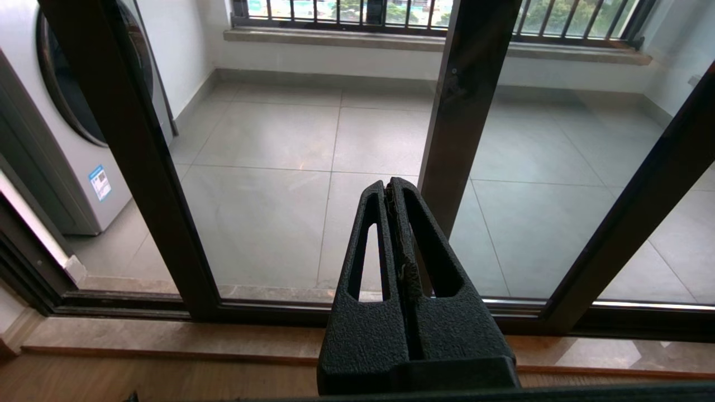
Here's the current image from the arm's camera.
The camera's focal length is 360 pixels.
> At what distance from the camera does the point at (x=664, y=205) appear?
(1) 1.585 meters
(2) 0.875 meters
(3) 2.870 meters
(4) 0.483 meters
(4) 0.483 meters
